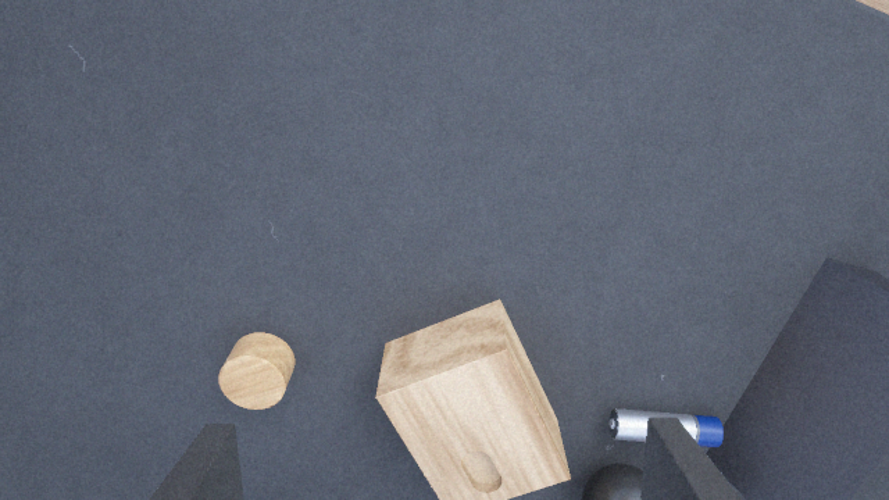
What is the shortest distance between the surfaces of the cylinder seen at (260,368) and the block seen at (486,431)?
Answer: 43 millimetres.
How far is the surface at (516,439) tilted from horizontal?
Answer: 0 degrees.
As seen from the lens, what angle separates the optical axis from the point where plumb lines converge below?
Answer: 25 degrees.
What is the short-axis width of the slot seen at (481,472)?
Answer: 13 millimetres.
